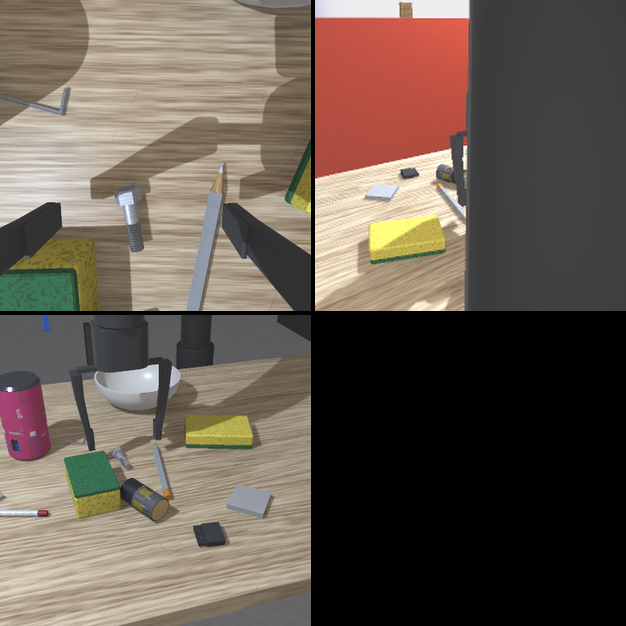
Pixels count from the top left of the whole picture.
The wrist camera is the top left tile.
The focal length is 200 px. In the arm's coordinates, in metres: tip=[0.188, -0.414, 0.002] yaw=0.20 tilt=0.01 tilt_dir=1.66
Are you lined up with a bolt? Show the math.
Bolt: at (131, 215)
Spot straight below the gripper: (145, 199)
Offset right in the image ≈ -0.007 m
Offset up in the image ≈ -0.007 m
Image right, in the arm's axes = (cos(yaw), sin(yaw)) = (cos(0.20), sin(0.20)) = (0.980, 0.199)
Image up, in the arm's axes = (-sin(yaw), cos(yaw)) = (-0.199, 0.980)
Move = offset right × image right + offset up × image up = -0.007 × (0.980, 0.199) + (-0.007) × (-0.199, 0.980) = (-0.005, -0.008) m
New position = tip + move = (0.188, -0.414) + (-0.005, -0.008) = (0.183, -0.422) m
Distance to move = √((-0.005)² + (-0.008)²) = 0.009 m
Lined up (within 0.02 m)? 0.009 < 0.02, so yes
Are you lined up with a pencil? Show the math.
Pencil: at (205, 246)
Spot straight below the gripper: (145, 199)
Offset right in the image ≈ 0.043 m
Offset up in the image ≈ -0.031 m
Image right, in the arm's axes = (cos(yaw), sin(yaw)) = (cos(0.20), sin(0.20)) = (0.980, 0.199)
Image up, in the arm's axes = (-sin(yaw), cos(yaw)) = (-0.199, 0.980)
Move = offset right × image right + offset up × image up = 0.043 × (0.980, 0.199) + (-0.031) × (-0.199, 0.980) = (0.048, -0.022) m
New position = tip + move = (0.188, -0.414) + (0.048, -0.022) = (0.236, -0.436) m
Distance to move = √(0.048² + (-0.022)²) = 0.053 m
Lined up (within 0.02 m)? 0.053 ≥ 0.02, so no
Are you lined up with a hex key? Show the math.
Hex key: at (36, 105)
Spot straight below the gripper: (145, 199)
Offset right in the image ≈ -0.071 m
Offset up in the image ≈ 0.065 m
Image right, in the arm's axes = (cos(yaw), sin(yaw)) = (cos(0.20), sin(0.20)) = (0.980, 0.199)
Image up, in the arm's axes = (-sin(yaw), cos(yaw)) = (-0.199, 0.980)
Move = offset right × image right + offset up × image up = -0.071 × (0.980, 0.199) + 0.065 × (-0.199, 0.980) = (-0.083, 0.050) m
New position = tip + move = (0.188, -0.414) + (-0.083, 0.050) = (0.105, -0.364) m
Distance to move = √((-0.083)² + 0.050²) = 0.097 m
Lined up (within 0.02 m)? 0.097 ≥ 0.02, so no
